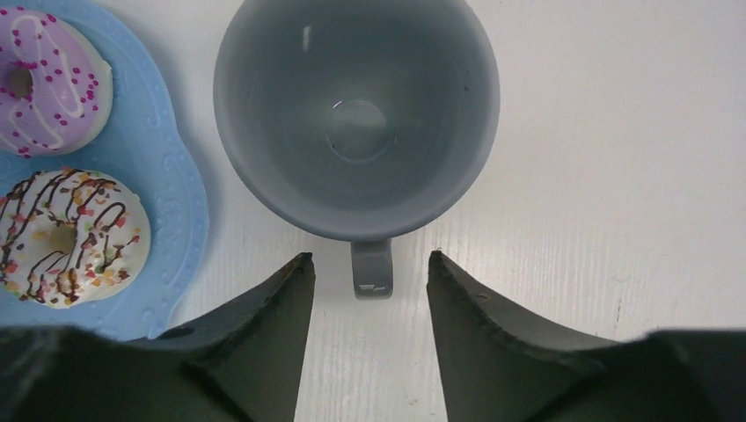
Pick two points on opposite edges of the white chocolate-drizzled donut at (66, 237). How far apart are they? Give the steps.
True size ≈ 6.6 cm
Edge pixels: (75, 169), (75, 305)
Size in pixels = 305 - 169 = 136 px
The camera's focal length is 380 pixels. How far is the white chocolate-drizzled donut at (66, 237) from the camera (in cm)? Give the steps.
Distance from the camera = focal length · true size / size in pixels = 380 · 6.6 / 136 = 18.4 cm
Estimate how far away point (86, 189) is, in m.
0.18
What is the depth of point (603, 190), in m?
0.22
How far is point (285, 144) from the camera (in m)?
0.14
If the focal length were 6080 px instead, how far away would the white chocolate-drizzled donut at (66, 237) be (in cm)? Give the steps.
Distance from the camera = focal length · true size / size in pixels = 6080 · 6.6 / 136 = 295.1 cm
